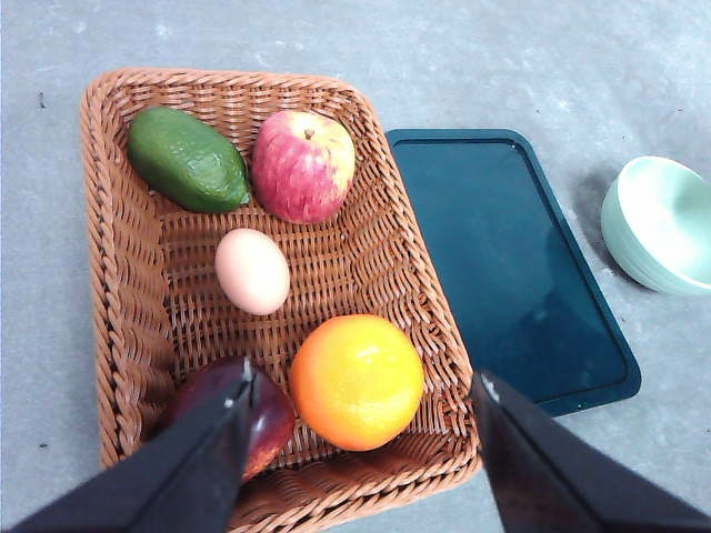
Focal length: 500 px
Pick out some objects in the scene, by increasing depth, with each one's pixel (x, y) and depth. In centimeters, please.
- orange fruit: [357, 381], 27.2 cm
- brown egg: [251, 269], 30.8 cm
- brown wicker basket: [160, 313], 31.1 cm
- green avocado: [181, 157], 31.8 cm
- red apple: [302, 168], 32.3 cm
- dark teal tray: [528, 308], 41.5 cm
- light green bowl: [656, 217], 50.8 cm

